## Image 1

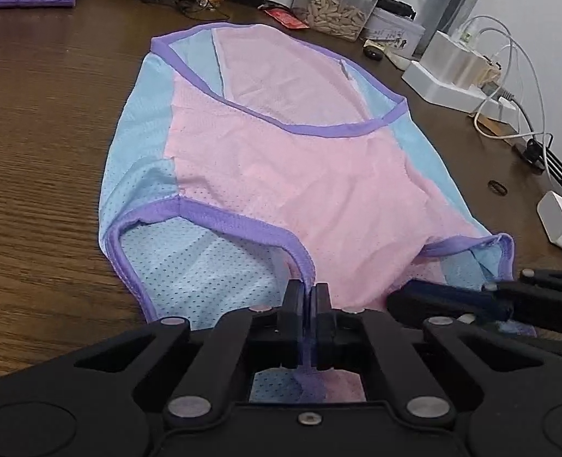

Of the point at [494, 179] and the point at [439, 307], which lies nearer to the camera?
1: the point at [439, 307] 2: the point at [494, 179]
1: the point at [439, 307]

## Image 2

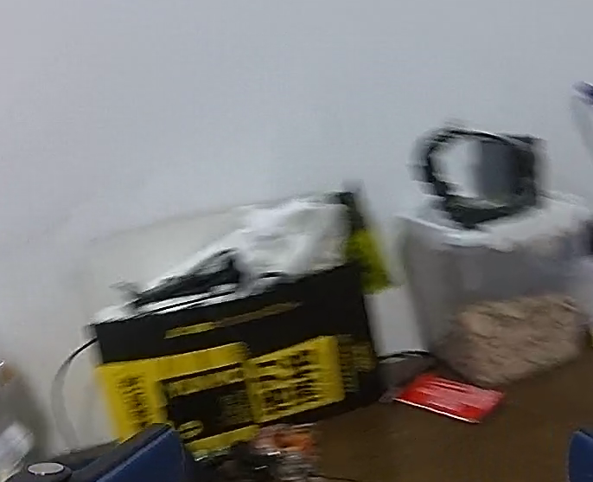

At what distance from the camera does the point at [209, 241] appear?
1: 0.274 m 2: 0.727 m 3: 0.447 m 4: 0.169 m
3: 0.447 m

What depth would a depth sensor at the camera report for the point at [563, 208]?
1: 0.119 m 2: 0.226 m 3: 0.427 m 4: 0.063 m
3: 0.427 m

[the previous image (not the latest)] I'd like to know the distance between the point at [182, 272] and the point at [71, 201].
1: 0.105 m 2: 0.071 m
2: 0.071 m

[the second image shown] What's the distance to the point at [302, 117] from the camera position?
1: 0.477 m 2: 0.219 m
1: 0.477 m

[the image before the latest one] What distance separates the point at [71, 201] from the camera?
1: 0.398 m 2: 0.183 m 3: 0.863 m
2: 0.183 m

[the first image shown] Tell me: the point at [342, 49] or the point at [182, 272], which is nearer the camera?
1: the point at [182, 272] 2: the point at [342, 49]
1: the point at [182, 272]

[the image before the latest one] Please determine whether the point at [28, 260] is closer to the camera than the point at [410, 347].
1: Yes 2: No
2: No

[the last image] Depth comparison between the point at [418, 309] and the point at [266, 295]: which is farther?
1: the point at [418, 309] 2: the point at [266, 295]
1: the point at [418, 309]

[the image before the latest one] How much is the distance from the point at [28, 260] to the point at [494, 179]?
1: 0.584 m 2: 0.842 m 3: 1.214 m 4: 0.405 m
4: 0.405 m

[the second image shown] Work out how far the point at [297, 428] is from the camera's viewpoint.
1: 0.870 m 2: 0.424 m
2: 0.424 m

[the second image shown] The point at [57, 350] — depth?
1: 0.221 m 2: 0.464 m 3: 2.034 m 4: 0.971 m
2: 0.464 m

